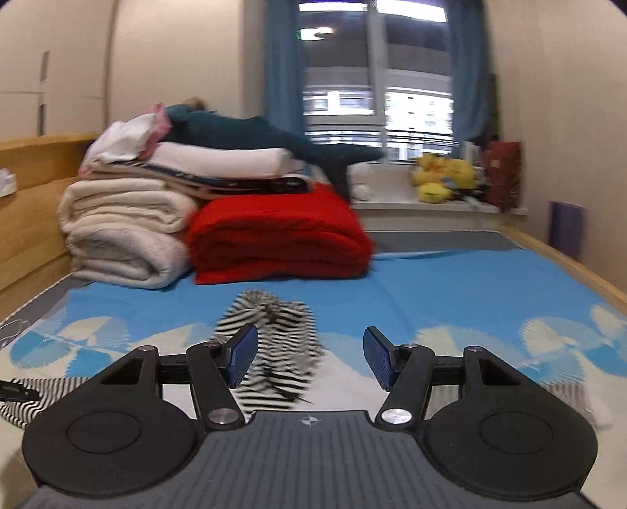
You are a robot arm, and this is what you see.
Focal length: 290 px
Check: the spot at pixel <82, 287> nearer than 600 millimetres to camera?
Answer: No
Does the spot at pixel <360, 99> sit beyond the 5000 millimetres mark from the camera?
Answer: No
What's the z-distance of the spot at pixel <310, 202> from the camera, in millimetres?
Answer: About 892 millimetres
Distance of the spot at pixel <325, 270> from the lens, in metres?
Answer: About 0.900 metres
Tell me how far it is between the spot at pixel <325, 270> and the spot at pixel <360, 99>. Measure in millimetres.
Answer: About 1701 millimetres
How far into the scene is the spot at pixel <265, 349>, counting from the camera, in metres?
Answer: About 0.559 metres
